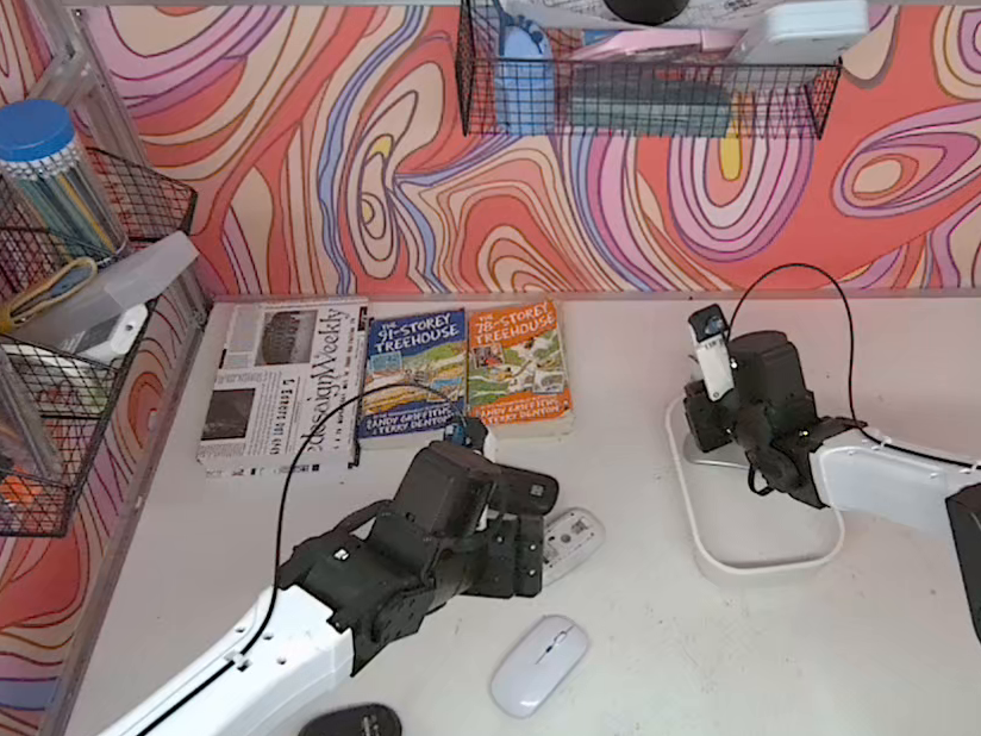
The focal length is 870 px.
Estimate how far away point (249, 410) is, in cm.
105.6
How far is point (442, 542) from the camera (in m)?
0.620
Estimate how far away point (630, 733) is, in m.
0.855
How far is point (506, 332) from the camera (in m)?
1.151
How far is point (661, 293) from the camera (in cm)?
126.3
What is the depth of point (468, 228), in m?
1.182
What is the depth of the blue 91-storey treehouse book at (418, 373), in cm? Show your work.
Actual size ≈ 13.0 cm
Opposite edges: (367, 373), (468, 373)
Size in the image = 468 - 367 = 101 px
Distance = focal length * actual size / size in the image = 870 * 13.0 / 101 = 112.0 cm
